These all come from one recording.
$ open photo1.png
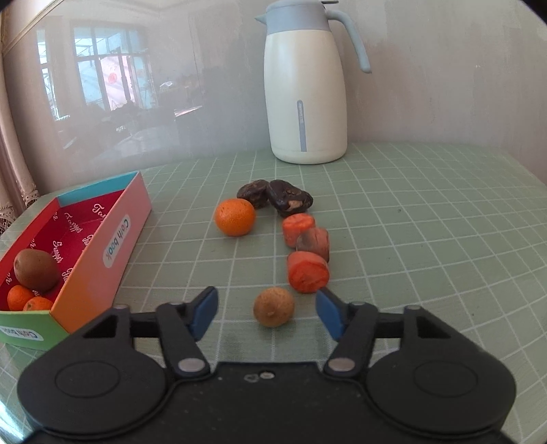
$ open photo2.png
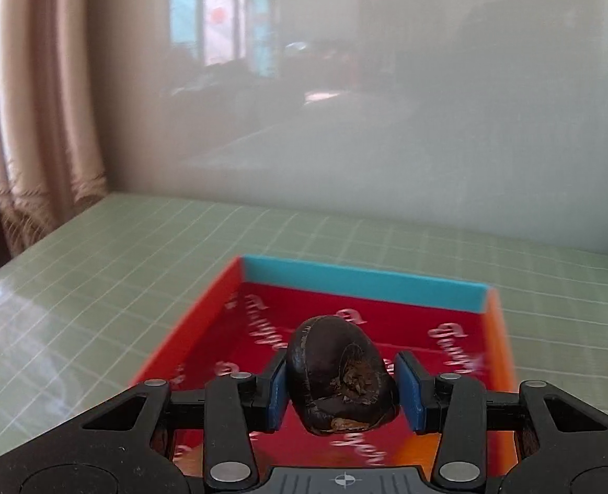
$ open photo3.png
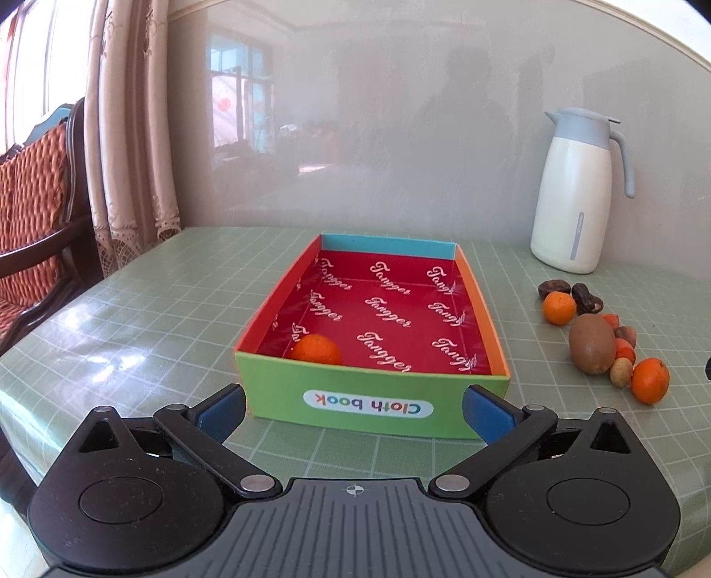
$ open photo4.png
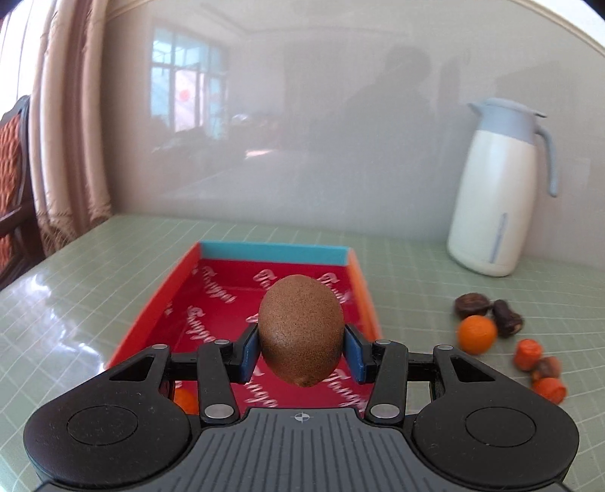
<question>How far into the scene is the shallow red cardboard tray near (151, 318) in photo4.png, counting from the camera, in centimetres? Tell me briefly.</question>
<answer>Estimated at 19.4 centimetres.</answer>
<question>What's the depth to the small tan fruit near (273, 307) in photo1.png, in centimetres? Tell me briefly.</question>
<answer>15.3 centimetres from the camera.</answer>
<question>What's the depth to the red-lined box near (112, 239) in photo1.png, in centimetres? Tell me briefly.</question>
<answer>Roughly 21.3 centimetres.</answer>
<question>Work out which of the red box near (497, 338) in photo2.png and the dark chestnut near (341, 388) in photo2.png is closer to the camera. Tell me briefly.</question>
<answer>Closer: the dark chestnut</answer>
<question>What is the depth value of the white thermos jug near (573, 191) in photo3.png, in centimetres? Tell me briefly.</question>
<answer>It's about 39.5 centimetres away.</answer>
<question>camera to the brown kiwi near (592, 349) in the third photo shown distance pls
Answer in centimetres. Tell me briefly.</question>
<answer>23.2 centimetres from the camera.</answer>
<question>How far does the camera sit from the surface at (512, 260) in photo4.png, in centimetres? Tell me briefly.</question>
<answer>Approximately 34.3 centimetres.</answer>
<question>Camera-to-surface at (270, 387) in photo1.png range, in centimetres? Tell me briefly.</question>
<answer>The surface at (270, 387) in photo1.png sits about 4.9 centimetres away.</answer>
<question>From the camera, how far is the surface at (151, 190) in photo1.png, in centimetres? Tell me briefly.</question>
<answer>Maybe 37.5 centimetres.</answer>
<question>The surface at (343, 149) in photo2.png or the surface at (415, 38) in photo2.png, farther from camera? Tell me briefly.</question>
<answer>The surface at (343, 149) in photo2.png sits farther back.</answer>
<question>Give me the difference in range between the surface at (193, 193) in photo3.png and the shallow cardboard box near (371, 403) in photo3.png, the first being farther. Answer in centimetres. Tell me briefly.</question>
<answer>46.0 centimetres farther.</answer>
